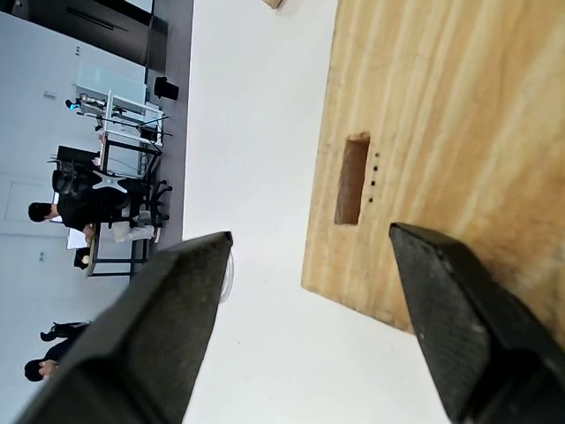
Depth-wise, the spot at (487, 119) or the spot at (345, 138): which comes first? the spot at (487, 119)
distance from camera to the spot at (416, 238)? 7.3 centimetres
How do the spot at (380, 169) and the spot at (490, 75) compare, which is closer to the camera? the spot at (490, 75)
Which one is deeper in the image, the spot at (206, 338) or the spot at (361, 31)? the spot at (361, 31)
